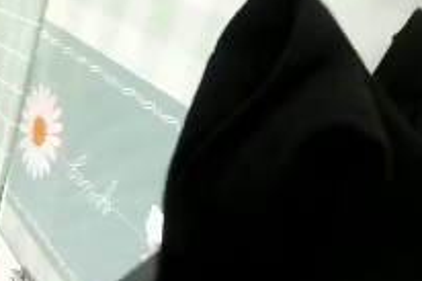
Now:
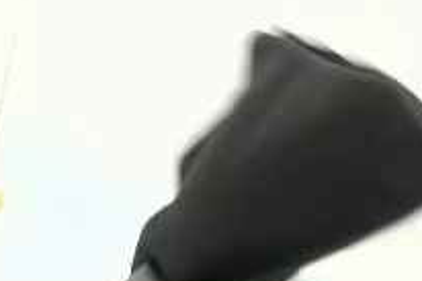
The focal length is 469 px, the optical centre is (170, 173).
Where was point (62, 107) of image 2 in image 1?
[113, 29]
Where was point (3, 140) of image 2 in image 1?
[43, 69]
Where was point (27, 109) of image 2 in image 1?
[71, 30]
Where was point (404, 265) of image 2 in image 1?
out of view
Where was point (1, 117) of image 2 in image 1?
[40, 40]
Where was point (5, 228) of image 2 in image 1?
[46, 176]
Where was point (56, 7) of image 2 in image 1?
out of view
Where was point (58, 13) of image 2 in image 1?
out of view
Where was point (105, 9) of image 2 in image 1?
out of view
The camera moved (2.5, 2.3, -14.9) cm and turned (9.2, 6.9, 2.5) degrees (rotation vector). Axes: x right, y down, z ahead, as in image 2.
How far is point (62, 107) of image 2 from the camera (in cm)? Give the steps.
Same point in image 1: (113, 29)
Lens distortion: small
With the camera's turn undone = (113, 29) rotated by (-9.2, -6.9, -2.5) degrees = (53, 110)
Shift in x = 53 - 62 = -9 px, too small to triangulate
Depth ~ 63.5 cm
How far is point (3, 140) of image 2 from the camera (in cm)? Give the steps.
Same point in image 1: (43, 69)
Lens distortion: small
With the camera's turn undone = (43, 69) rotated by (-9.2, -6.9, -2.5) degrees = (-19, 150)
Shift in x = -19 - 3 = -22 px
Pixels from centre = -19 - 170 = -189 px
Depth = (focal length * move right - pixels from centre * move ahead) / shift = (469 * 2.5 - (-189) * (-14.9)) / (-22) = (1172.5 - 2816.1) / (-22) = -1643.6 / (-22) = 74.7 cm
